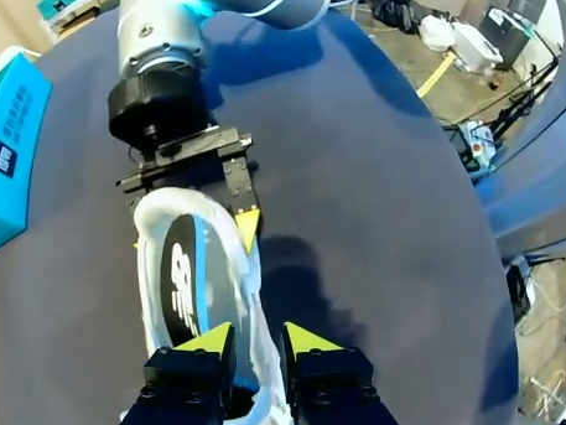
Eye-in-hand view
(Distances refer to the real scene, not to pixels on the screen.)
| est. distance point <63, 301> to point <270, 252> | 27.9 centimeters |
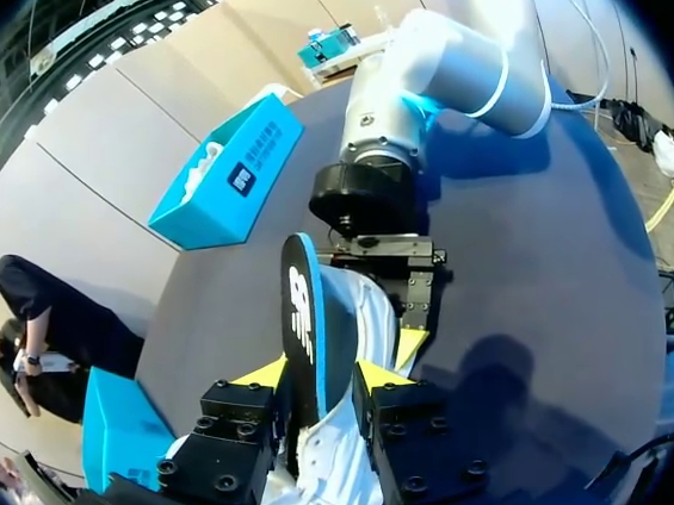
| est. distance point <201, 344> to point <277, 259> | 21.1 centimeters |
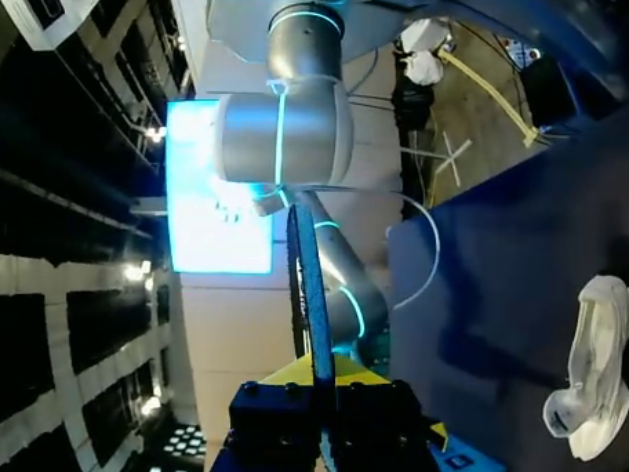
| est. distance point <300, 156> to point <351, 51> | 31.5 centimeters |
